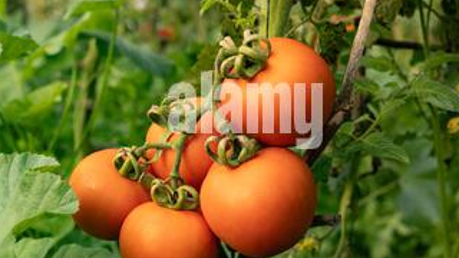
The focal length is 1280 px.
Is the ripe orange tomato @ <260, 202> small enough across to fit a 13 centimeters opening? Answer: yep
